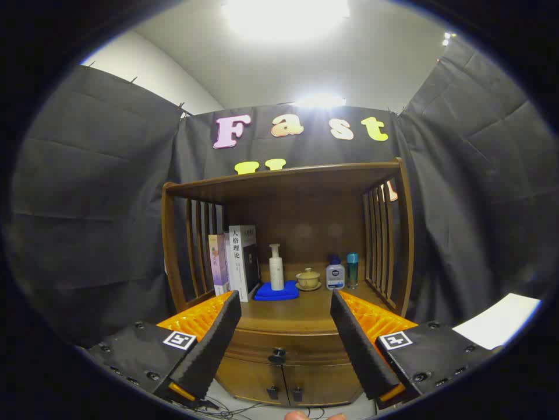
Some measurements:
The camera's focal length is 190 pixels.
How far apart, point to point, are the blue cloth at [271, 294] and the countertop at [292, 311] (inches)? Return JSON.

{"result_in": 4.4}

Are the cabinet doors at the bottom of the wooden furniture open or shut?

Shut

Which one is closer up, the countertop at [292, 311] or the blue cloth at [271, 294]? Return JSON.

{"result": "countertop"}

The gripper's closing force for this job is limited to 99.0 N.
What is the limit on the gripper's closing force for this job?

The gripper's closing force is limited to 99.0 N.

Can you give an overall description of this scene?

A wooden cabinet with an open shelf stands in front of black fabric hangings, holding books, bottles and a small lidded cup. Colourful letters are attached to the fabric above it. Two dark gripper jaws with orange inner parts and black-and-white markers reach in from the bottom of the view.

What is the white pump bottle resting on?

The white pump bottle is resting on a folded blue cloth.

